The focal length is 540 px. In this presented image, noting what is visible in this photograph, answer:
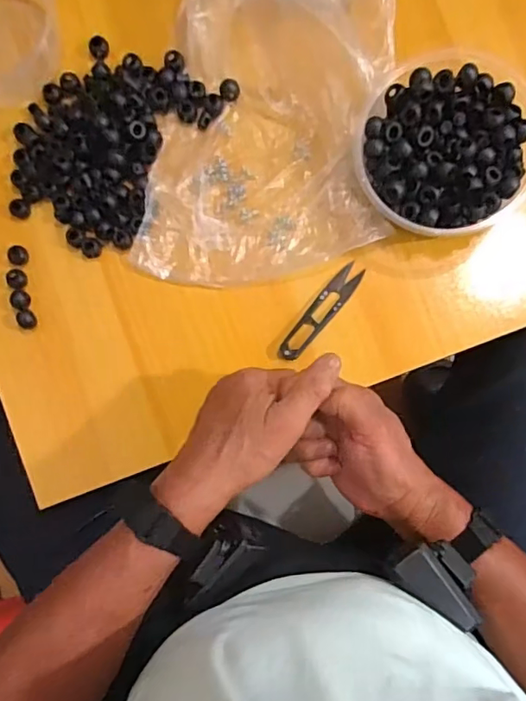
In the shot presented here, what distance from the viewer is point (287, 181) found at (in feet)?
1.670

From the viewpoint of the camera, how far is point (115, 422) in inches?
19.72

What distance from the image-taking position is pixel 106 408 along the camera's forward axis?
505 mm

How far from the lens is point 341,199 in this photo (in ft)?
1.610

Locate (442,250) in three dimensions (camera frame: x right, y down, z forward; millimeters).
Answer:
(160, -85, 486)

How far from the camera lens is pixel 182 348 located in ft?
1.644

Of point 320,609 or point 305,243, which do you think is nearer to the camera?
point 320,609

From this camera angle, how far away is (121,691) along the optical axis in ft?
1.197

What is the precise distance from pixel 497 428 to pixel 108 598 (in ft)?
1.215

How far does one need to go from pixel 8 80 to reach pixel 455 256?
1.454 feet

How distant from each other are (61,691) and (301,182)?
43.8cm

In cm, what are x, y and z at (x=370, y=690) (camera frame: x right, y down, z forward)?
(5.6, 17.8, 25.8)

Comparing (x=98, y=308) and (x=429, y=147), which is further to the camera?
(x=98, y=308)

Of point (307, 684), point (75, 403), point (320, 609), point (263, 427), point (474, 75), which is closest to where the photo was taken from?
point (307, 684)

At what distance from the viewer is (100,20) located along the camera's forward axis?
0.556 metres

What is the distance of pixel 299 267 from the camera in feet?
1.614

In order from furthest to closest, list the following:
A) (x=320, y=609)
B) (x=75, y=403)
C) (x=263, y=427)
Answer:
(x=75, y=403) → (x=263, y=427) → (x=320, y=609)

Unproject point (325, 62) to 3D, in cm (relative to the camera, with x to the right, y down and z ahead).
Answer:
(5.5, -24.1, 49.6)

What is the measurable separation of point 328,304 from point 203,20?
0.847ft

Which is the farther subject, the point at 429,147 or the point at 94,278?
the point at 94,278

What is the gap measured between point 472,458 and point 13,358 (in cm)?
44.6

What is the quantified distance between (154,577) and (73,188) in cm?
35.0

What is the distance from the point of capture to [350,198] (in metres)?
0.489
